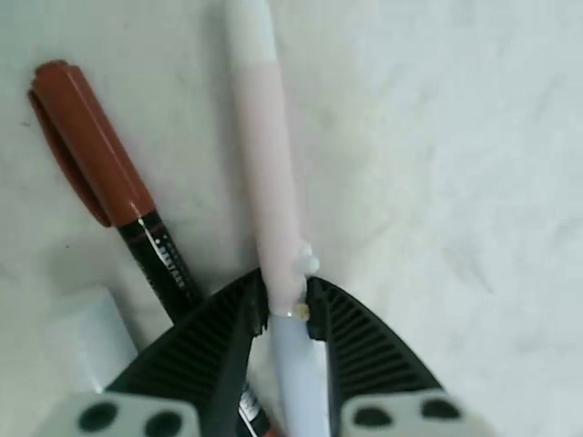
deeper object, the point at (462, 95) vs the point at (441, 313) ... The point at (441, 313)
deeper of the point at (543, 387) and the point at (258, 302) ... The point at (543, 387)
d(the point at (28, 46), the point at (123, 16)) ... 0.026 meters
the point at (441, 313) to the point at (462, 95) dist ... 0.070 meters
